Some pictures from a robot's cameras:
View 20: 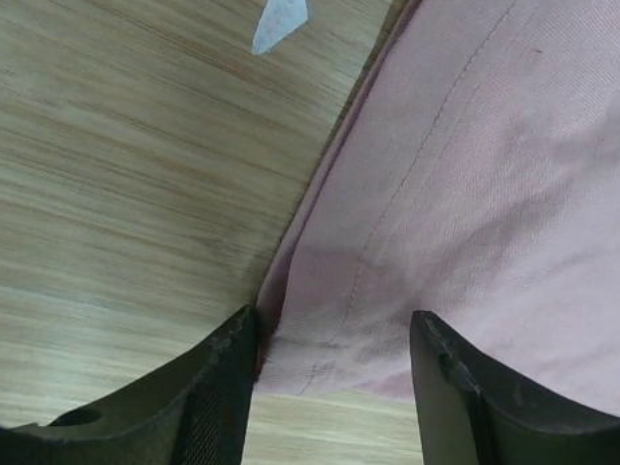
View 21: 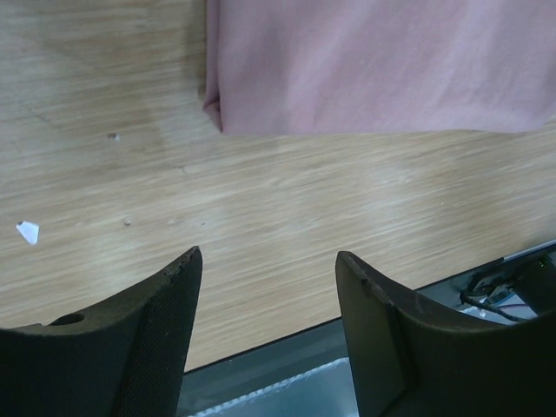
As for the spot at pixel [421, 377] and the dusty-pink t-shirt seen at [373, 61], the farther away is the dusty-pink t-shirt seen at [373, 61].
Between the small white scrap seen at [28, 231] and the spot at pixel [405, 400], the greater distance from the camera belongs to the small white scrap seen at [28, 231].
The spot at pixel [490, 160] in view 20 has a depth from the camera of 0.143 m.
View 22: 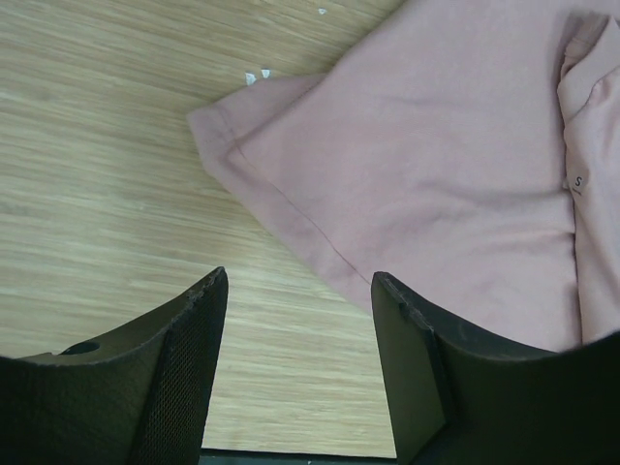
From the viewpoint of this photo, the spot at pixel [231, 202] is 0.246 m away.
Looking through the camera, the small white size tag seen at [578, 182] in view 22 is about 0.294 m away.
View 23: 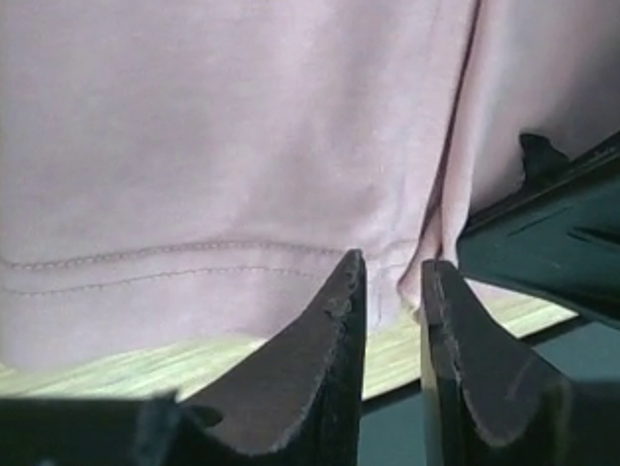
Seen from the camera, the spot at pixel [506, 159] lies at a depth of 0.221 m.
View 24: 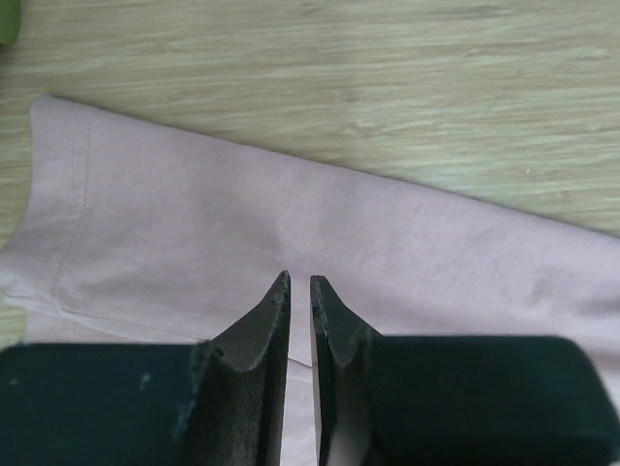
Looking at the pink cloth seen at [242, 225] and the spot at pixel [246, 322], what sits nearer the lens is the spot at pixel [246, 322].
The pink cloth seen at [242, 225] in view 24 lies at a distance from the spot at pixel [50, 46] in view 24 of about 0.121 m.
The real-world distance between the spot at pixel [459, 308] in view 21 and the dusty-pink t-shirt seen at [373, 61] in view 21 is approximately 0.450 m.
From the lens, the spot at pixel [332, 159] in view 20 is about 0.134 m away.
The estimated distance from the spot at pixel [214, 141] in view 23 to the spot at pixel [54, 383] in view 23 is 0.073 m.
